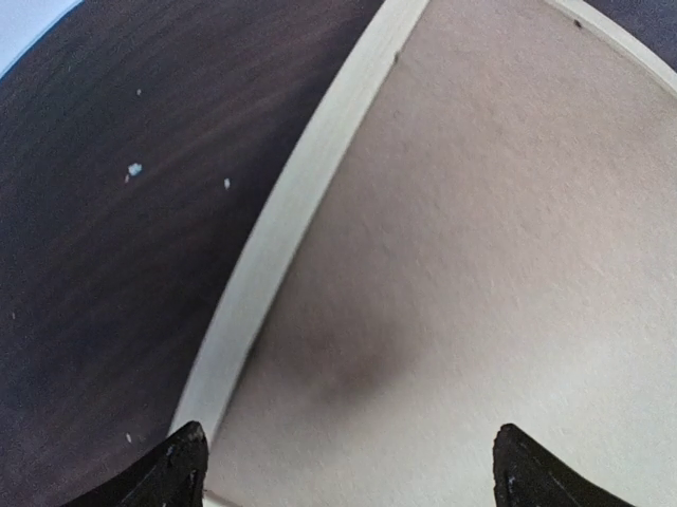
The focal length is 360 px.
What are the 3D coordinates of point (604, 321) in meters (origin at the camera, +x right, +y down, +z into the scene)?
(0.130, 0.029, 0.146)

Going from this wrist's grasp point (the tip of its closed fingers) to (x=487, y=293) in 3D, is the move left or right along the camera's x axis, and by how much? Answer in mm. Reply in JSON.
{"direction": "right", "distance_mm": 60}

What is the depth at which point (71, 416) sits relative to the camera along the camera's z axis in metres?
0.149

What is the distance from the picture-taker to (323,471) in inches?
5.74

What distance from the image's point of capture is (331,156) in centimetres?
15.2

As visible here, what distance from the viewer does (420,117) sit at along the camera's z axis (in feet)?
0.502

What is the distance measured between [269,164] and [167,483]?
13.4 cm

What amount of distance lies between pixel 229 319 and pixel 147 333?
4.6 centimetres

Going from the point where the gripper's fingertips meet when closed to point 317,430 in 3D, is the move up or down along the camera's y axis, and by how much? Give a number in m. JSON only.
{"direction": "down", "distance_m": 0.021}

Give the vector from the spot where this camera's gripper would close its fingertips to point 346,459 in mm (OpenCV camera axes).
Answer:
(-1, 37, 53)

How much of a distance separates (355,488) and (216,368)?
8.6 centimetres

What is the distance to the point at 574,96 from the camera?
153 mm

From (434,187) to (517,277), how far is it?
5.6cm

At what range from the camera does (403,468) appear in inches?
5.70

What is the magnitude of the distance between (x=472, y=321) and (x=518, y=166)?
0.251 feet

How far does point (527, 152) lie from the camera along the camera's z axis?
0.497 feet

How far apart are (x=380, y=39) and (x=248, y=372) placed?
0.172 m

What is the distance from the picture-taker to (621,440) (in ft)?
0.459

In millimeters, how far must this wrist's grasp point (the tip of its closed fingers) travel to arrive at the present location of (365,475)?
70

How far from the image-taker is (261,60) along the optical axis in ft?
0.524

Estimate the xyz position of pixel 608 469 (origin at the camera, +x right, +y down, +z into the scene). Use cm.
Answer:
(14.4, 11.3, 13.7)

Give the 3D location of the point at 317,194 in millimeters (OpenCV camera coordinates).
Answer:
(-13, -30, 151)
